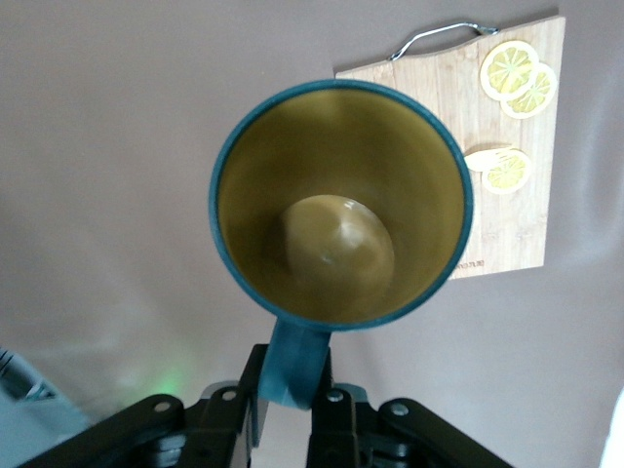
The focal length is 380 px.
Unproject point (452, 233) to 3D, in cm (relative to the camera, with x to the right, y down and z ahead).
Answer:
(4.3, -0.1, 11.8)

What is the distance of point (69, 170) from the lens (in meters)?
0.53

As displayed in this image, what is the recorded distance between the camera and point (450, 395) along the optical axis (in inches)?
29.78

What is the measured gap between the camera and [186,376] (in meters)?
0.79

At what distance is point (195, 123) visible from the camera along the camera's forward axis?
484 millimetres

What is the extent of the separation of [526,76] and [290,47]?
0.867 feet

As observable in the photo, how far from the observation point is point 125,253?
61.4 centimetres

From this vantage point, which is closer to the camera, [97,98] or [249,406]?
[249,406]

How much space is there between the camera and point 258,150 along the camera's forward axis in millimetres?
147

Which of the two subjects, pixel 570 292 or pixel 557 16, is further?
pixel 570 292

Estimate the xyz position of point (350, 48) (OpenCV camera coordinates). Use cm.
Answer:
(4.0, -21.4, 42.3)

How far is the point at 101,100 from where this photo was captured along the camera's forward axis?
18.71 inches

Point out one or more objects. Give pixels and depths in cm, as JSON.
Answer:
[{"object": "cup", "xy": [341, 205], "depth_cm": 20.8}]

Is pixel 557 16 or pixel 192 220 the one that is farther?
pixel 192 220

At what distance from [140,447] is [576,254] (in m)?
0.62

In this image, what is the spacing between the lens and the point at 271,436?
0.89 meters

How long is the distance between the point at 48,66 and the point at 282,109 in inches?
18.89

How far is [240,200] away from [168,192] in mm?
429
